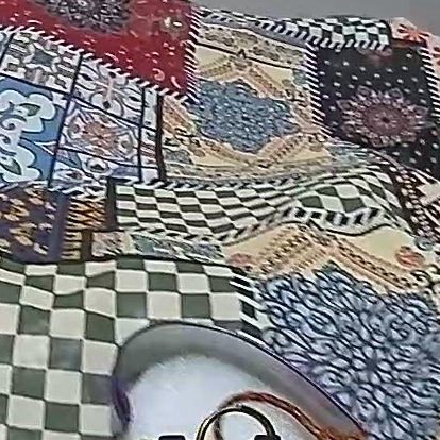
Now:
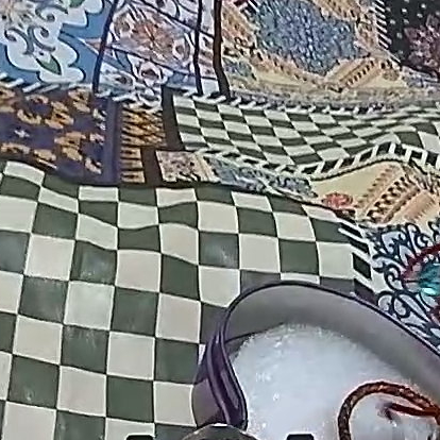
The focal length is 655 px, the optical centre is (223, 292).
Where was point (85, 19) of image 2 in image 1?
[41, 125]
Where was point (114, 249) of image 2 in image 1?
[49, 309]
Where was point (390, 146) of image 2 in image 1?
[292, 210]
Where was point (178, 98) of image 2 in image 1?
[120, 187]
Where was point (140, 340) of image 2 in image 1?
[70, 375]
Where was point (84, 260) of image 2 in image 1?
[27, 319]
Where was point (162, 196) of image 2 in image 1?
[89, 267]
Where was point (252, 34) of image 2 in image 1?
[191, 124]
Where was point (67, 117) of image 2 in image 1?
[23, 210]
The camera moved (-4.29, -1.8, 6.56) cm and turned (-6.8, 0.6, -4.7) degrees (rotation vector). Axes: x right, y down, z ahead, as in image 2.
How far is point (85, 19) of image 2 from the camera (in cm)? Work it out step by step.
In image 1: (41, 125)
Lens distortion: too large to triangulate
Estimated depth ~ 40.4 cm
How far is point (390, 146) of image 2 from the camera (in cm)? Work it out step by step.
In image 1: (292, 210)
Lens distortion: too large to triangulate
Estimated depth ~ 32.3 cm
